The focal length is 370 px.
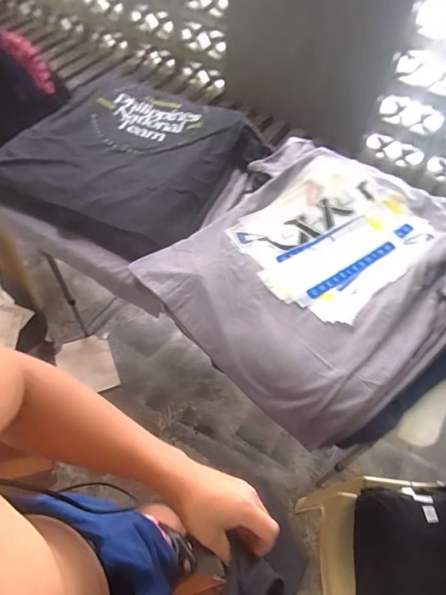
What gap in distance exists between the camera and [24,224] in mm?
1003

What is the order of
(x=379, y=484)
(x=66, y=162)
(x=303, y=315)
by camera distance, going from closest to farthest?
(x=303, y=315)
(x=379, y=484)
(x=66, y=162)

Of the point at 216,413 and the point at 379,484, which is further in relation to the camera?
the point at 216,413

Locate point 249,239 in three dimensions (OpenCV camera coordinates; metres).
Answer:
(0.065, -0.128, 0.904)

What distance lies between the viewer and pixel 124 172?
1.08 m

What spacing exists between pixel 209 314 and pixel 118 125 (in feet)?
2.51

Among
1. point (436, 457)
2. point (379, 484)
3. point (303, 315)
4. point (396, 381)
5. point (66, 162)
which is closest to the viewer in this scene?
point (396, 381)

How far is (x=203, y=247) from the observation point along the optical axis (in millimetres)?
875

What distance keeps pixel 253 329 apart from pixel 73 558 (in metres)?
0.49

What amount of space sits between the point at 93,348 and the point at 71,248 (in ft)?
2.81

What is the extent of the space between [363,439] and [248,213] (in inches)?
23.28

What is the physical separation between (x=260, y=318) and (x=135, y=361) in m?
1.04

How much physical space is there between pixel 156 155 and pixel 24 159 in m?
0.34

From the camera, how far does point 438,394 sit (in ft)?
2.39

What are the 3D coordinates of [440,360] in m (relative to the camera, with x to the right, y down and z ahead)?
(0.432, 0.127, 0.718)

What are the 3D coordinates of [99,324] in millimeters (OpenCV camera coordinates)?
(-565, 134, 1755)

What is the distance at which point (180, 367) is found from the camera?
5.339 feet

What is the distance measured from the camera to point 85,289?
6.526ft

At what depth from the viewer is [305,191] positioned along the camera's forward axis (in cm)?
97.6

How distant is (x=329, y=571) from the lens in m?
0.81

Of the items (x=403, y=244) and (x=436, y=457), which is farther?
(x=436, y=457)

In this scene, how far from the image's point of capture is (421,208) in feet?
3.18
